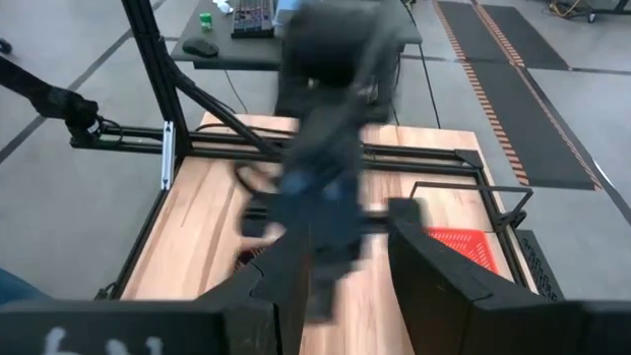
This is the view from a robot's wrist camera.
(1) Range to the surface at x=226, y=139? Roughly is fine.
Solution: approximately 86cm
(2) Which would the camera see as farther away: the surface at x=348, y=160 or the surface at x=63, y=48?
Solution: the surface at x=63, y=48
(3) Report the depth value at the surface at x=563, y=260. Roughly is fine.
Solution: approximately 169cm
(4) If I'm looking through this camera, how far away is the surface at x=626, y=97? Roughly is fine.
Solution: approximately 289cm
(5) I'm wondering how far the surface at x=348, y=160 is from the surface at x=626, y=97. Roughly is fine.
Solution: approximately 396cm
